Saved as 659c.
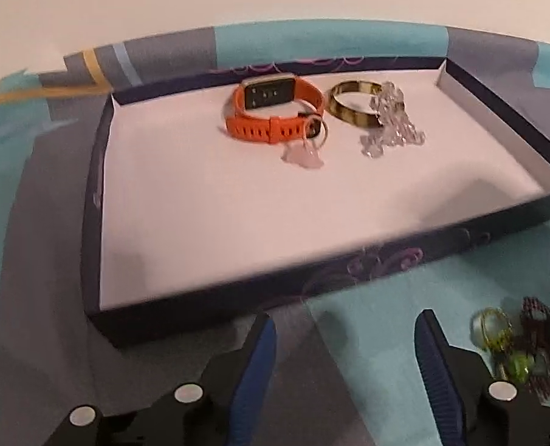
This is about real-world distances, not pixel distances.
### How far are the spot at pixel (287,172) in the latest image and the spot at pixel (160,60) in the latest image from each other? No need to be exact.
0.18 m.

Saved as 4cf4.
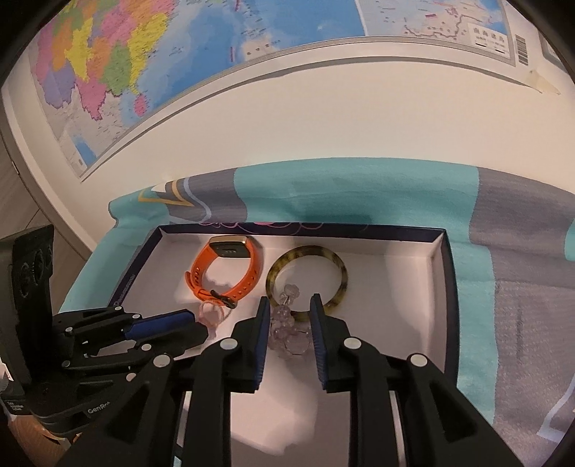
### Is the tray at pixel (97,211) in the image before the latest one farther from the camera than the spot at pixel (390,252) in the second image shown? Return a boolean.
True

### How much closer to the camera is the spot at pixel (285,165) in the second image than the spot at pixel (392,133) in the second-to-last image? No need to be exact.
0.03 m.

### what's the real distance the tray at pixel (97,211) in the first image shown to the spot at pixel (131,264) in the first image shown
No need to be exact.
0.03 m.

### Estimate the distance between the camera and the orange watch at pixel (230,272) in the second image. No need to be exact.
0.19 m.

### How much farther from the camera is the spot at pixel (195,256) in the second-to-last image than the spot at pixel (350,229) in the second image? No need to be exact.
0.03 m.

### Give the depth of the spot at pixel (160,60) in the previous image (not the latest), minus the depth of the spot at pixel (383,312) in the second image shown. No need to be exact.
0.17 m.

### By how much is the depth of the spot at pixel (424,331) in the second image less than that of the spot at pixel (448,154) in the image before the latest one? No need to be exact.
0.13 m.

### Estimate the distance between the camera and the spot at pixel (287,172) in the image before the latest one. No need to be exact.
0.23 m.

